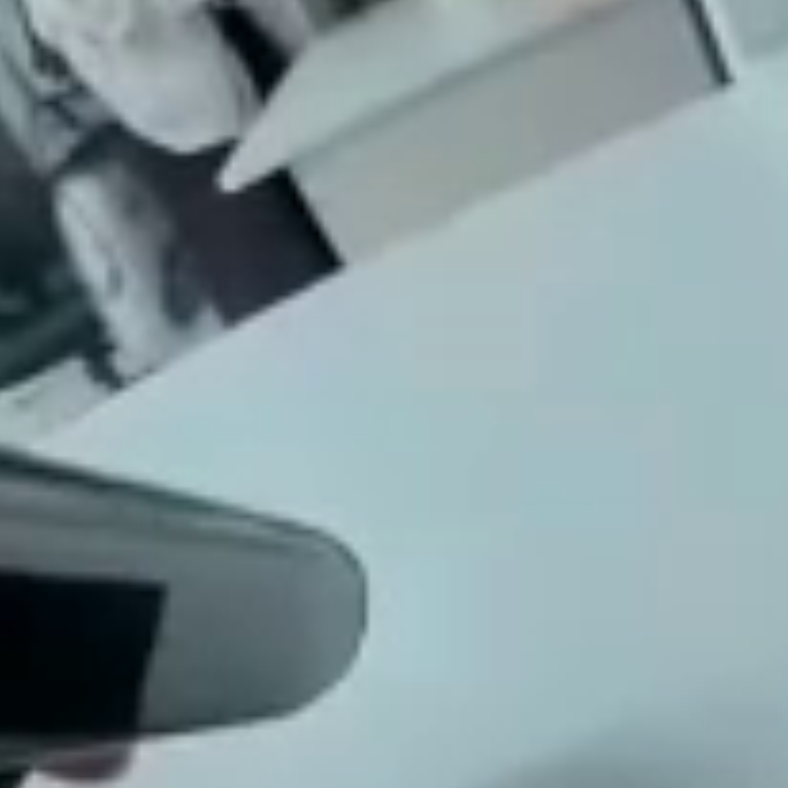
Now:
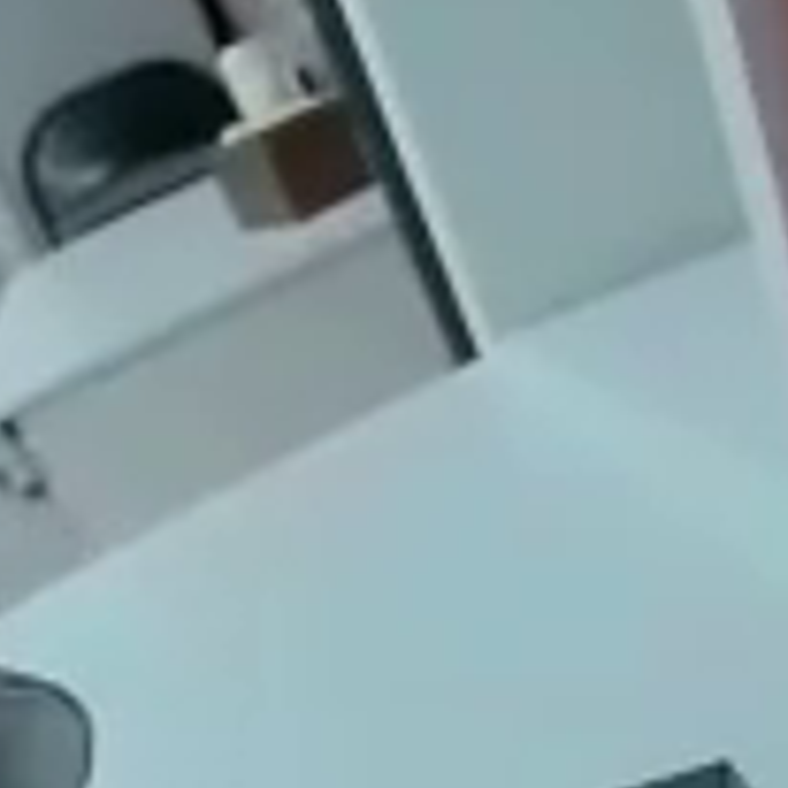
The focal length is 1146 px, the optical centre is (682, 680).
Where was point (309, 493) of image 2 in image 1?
[530, 223]
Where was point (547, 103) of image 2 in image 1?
out of view
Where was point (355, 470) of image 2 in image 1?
[580, 200]
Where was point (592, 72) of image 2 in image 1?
out of view
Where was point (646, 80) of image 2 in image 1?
out of view
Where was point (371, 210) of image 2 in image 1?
out of view
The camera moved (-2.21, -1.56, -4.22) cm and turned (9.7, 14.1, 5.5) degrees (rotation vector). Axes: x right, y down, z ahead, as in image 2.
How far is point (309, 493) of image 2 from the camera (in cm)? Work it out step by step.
Match in image 1: (530, 223)
Lens distortion: too large to triangulate
Depth by eye: about 45.8 cm
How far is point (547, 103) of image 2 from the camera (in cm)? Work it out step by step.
Match in image 1: out of view, so can't triangulate
Depth by eye: about 46.2 cm
